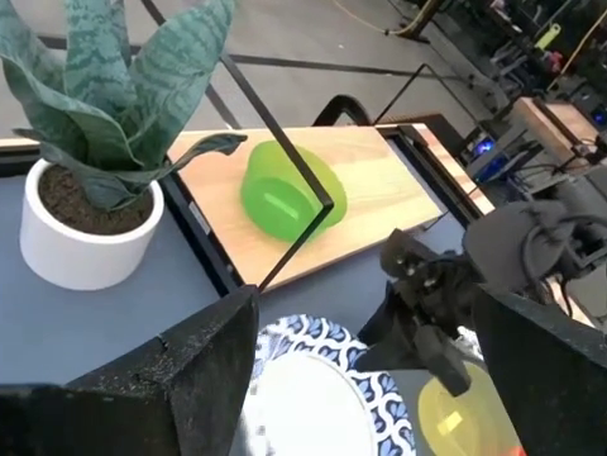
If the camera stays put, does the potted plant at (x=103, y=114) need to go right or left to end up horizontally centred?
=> right
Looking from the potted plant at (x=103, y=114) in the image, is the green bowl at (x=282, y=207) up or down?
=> down
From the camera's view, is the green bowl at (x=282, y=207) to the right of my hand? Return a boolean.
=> false
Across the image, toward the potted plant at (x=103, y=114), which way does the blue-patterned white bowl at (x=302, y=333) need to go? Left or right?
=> left
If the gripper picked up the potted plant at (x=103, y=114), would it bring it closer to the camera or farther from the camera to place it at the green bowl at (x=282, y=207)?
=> farther
